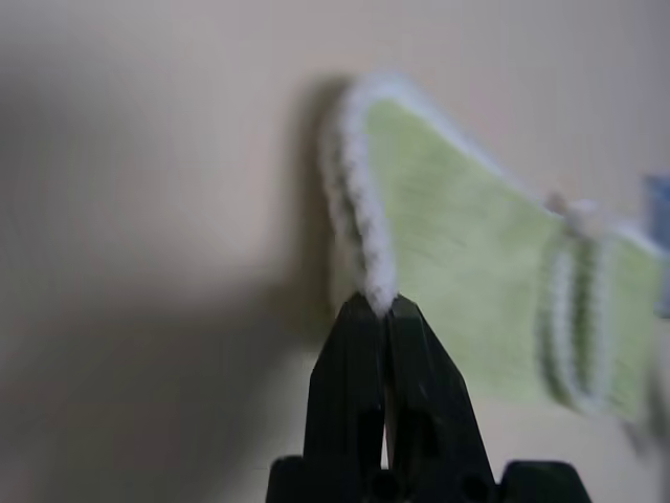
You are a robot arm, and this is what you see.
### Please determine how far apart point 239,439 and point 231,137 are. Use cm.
10.0 centimetres

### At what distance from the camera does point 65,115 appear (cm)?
10.8 centimetres

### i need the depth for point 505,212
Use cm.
19.3 centimetres

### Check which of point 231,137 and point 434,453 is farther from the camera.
Point 231,137

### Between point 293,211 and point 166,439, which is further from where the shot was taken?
Point 293,211

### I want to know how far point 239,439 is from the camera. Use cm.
13.6 centimetres

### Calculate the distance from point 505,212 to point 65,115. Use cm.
17.4 centimetres

